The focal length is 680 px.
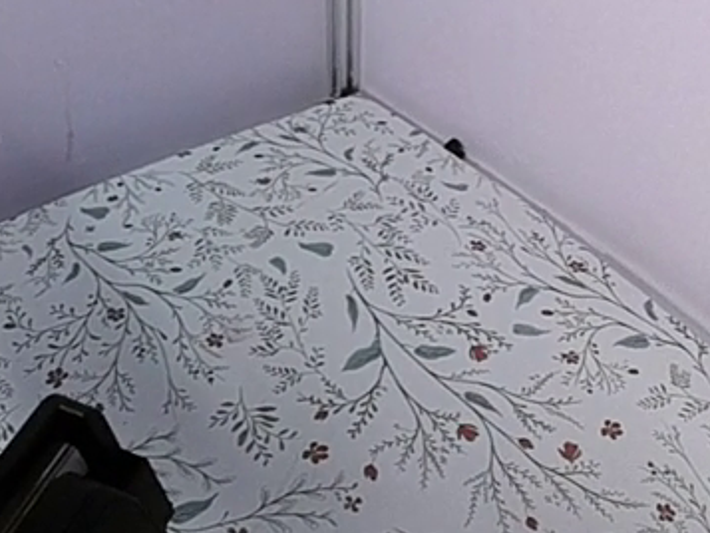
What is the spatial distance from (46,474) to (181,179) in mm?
572

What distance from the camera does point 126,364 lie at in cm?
48.9

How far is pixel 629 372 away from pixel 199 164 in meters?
0.467

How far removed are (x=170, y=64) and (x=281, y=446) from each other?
0.466m

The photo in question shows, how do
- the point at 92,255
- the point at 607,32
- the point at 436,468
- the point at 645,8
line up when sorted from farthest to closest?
the point at 92,255
the point at 607,32
the point at 645,8
the point at 436,468

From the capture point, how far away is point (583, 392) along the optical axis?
1.582 ft

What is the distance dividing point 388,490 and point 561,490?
0.117 meters

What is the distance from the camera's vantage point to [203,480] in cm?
41.9

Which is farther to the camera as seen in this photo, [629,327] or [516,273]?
[516,273]

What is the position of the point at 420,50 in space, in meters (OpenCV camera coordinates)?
(0.077, -0.243, 0.740)

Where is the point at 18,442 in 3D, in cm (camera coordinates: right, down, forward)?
(-7.1, 3.8, 12.9)

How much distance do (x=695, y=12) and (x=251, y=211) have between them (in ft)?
1.408

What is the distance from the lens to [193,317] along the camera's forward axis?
0.529 m

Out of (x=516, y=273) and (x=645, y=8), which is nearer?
(x=645, y=8)

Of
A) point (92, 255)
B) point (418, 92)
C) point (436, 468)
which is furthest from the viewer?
point (418, 92)

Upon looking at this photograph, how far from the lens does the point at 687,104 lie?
49.5 centimetres

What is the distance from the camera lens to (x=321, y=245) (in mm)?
599

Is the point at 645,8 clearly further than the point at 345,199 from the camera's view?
No

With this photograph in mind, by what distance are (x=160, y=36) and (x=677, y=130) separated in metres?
0.525

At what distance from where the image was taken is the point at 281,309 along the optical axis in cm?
53.9

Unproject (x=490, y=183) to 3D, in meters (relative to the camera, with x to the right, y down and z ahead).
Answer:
(0.138, -0.084, 0.680)

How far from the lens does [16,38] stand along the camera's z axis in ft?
1.929

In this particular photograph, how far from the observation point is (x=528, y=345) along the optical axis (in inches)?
20.40
